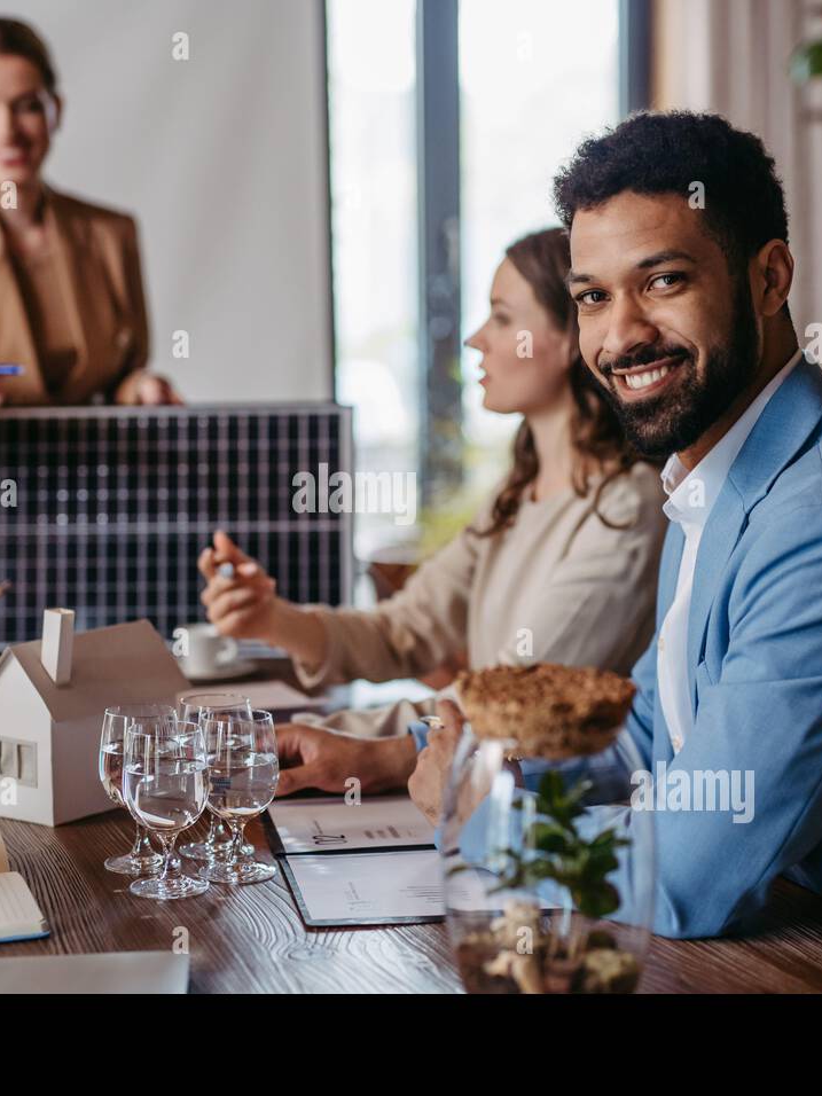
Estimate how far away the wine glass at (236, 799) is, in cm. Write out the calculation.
Edges: (240, 712), (241, 885)
Physical size ≈ 16.3 cm
Size in the image = √((241 − 240)² + (885 − 712)²) = 173 px
Focal length ≈ 1350 px
Distance = focal length × physical size ÷ size in the image = 1350 × 16.3 ÷ 173 = 127.2 cm
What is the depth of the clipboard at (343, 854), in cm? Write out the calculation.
Edges: (274, 857), (440, 857)
Physical size ≈ 16.3 cm
Size in the image = 440 − 274 = 166 px
Distance = focal length × physical size ÷ size in the image = 1350 × 16.3 ÷ 166 = 132.6 cm
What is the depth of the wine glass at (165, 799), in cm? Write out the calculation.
Edges: (163, 719), (166, 900)
Physical size ≈ 16.4 cm
Size in the image = √((166 − 163)² + (900 − 719)²) = 181 px
Distance = focal length × physical size ÷ size in the image = 1350 × 16.4 ÷ 181 = 122.3 cm
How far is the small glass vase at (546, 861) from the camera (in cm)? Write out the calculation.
Edges: (468, 732), (468, 992)
Physical size ≈ 17.3 cm
Size in the image = 992 − 732 = 260 px
Distance = focal length × physical size ÷ size in the image = 1350 × 17.3 ÷ 260 = 89.8 cm
